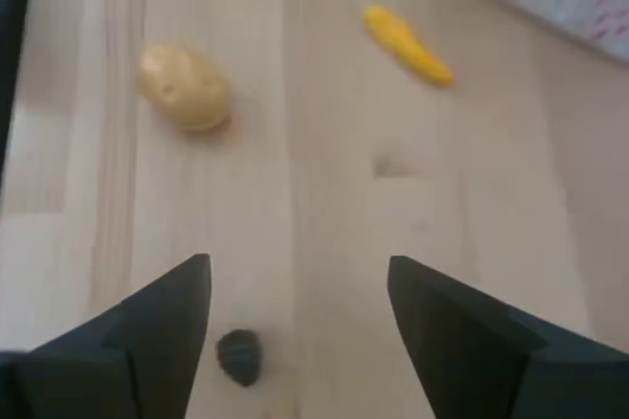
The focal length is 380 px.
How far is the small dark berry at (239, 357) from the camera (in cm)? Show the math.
Physical size ≈ 2.5 cm
Endpoints: (239, 329), (239, 384)
Size in the image = 384 − 329 = 55 px
Depth = focal length × physical size ÷ size in the image = 380 × 2.5 ÷ 55 = 17.3 cm
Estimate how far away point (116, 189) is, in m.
0.234
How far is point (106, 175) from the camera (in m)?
0.238
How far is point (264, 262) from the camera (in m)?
0.210
